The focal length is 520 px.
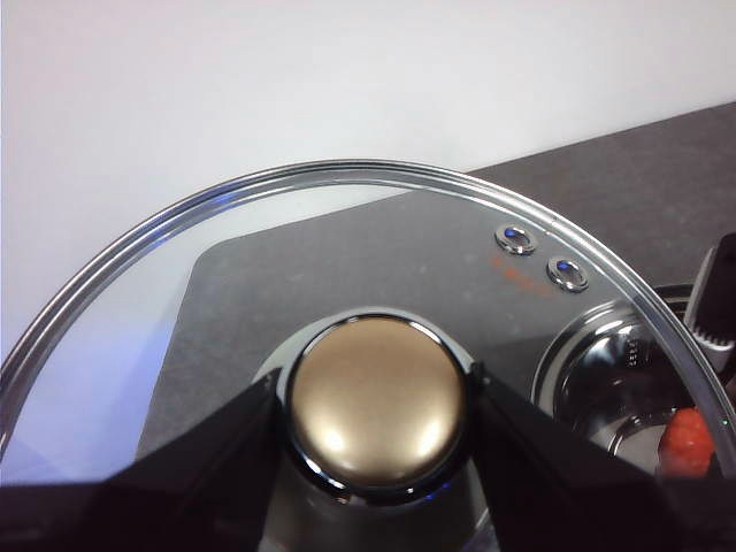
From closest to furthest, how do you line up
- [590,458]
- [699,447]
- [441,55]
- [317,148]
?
[590,458], [699,447], [441,55], [317,148]

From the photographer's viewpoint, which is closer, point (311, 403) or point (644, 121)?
point (311, 403)

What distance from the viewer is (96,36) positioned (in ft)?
2.232

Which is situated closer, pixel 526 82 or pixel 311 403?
pixel 311 403

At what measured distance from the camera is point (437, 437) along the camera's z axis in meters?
0.100

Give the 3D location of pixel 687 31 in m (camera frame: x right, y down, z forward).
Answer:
(0.454, -0.359, 0.765)

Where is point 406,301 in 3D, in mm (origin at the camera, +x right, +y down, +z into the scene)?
(39, 32, 676)

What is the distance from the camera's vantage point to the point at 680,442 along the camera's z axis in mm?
354

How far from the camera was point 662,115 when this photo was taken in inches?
33.49

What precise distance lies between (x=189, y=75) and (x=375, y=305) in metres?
0.409

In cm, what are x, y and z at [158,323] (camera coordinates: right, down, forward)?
(-39.1, 8.4, 93.8)

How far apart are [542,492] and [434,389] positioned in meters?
0.029

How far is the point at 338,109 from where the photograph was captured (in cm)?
77.8

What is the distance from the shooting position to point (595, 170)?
796mm

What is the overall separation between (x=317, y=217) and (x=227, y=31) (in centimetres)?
31.2

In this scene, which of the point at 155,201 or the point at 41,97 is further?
the point at 155,201

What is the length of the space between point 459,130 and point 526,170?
4.96 inches

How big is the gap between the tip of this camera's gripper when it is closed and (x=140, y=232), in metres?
0.100

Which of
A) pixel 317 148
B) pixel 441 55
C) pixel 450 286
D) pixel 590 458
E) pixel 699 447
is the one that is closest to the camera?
pixel 590 458

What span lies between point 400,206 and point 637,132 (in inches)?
15.76

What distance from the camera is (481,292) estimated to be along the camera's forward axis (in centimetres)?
65.0

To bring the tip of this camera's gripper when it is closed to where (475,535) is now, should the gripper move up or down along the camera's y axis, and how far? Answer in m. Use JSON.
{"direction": "down", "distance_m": 0.035}

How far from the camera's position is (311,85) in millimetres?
752

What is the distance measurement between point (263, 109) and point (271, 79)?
1.78 inches

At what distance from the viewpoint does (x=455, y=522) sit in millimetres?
114

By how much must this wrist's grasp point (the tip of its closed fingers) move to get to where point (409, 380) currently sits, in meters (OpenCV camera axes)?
(0.007, -0.006, -0.026)

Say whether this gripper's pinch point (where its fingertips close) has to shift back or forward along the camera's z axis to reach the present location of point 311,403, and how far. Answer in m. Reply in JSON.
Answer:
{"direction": "back", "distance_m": 0.027}
